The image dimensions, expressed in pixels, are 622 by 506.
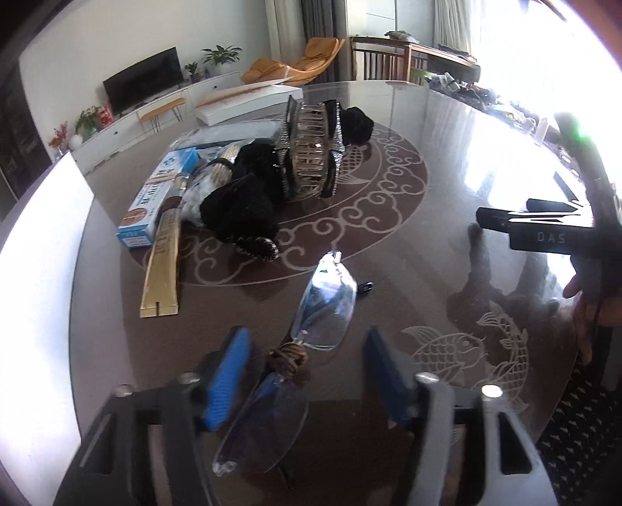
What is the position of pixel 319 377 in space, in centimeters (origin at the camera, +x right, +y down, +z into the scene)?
(0.8, 5.8, 11.8)

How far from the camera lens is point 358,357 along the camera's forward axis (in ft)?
0.40

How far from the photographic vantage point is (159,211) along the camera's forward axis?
18.2 cm

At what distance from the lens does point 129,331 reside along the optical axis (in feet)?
0.45

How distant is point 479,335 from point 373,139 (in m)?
0.26

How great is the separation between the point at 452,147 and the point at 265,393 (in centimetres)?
37.4

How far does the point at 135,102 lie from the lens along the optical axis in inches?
66.19

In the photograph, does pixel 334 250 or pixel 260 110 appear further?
pixel 260 110

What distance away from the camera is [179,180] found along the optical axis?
0.655 ft

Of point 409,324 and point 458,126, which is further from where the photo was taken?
point 458,126

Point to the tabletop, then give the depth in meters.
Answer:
[428, 241], 0.166 meters

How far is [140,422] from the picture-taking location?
0.168 ft

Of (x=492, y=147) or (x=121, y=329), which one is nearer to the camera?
(x=121, y=329)

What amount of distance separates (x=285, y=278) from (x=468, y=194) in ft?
0.68

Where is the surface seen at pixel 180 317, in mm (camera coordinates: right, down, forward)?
(-84, 33, 143)

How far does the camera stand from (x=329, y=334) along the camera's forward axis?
0.418 ft

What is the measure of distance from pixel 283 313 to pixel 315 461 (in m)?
0.09

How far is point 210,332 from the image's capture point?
0.445ft
